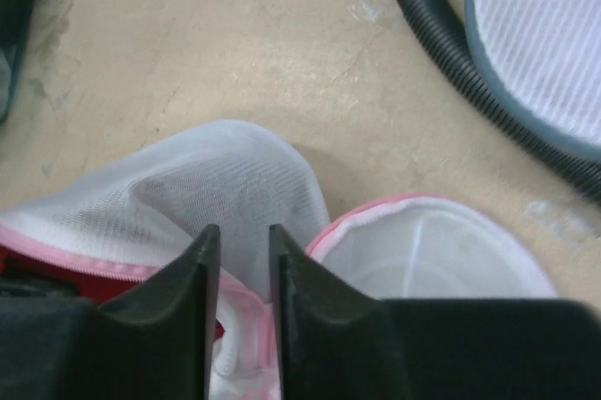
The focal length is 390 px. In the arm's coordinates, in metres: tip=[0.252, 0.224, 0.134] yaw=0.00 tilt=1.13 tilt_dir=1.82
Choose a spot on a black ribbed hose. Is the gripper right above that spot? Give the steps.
Black ribbed hose: pixel (429, 14)
Spot straight below the gripper: (332, 243)
Error right in the image ≈ 0.070 m
Error up in the image ≈ 0.131 m
Image right, in the arm's axes = (cos(yaw), sin(yaw)) = (cos(0.00), sin(0.00)) = (1.000, 0.000)
Image up, in the arm's axes = (-sin(yaw), cos(yaw)) = (0.000, 1.000)
Move = error right · image right + error up · image up = 0.070 · (1.000, 0.000) + 0.131 · (0.000, 1.000) = (0.070, 0.131) m
Target = tip + move = (0.252, 0.224) + (0.070, 0.131) = (0.322, 0.355) m
Distance to move = √(0.070² + 0.131²) = 0.149 m
Lined up (within 0.02 m)? 0.149 ≥ 0.02, so no
